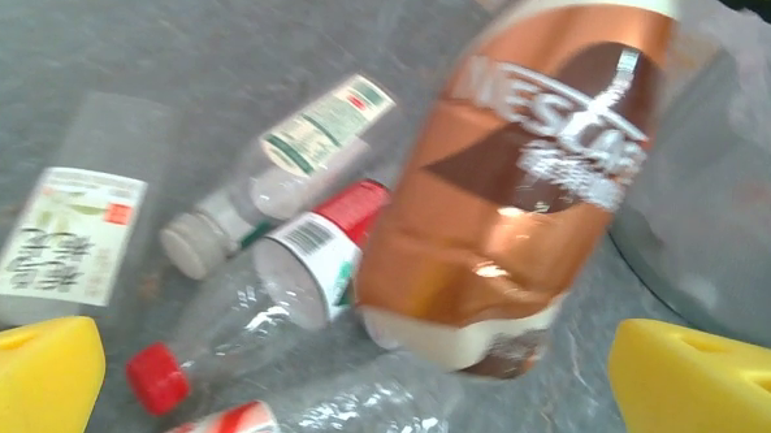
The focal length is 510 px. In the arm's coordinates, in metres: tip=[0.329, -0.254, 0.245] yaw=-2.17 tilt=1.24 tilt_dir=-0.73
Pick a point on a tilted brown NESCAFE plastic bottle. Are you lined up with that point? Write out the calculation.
Tilted brown NESCAFE plastic bottle: at (537, 139)
Going straight down, the gripper lands: below the image
Error right in the image ≈ 0.037 m
Error up in the image ≈ 0.045 m
Image right, in the arm's axes = (cos(yaw), sin(yaw)) = (cos(-2.17), sin(-2.17)) = (-0.564, -0.826)
Image up, in the arm's axes = (-sin(yaw), cos(yaw)) = (0.826, -0.564)
Move = error right · image right + error up · image up = 0.037 · (-0.564, -0.826) + 0.045 · (0.826, -0.564) = (0.016, -0.056) m
Target = tip + move = (0.329, -0.254) + (0.016, -0.056) = (0.345, -0.310) m
Length of the move = √(0.016² + (-0.056)²) = 0.058 m
Lined up (within 0.02 m)? 0.058 ≥ 0.02, so no
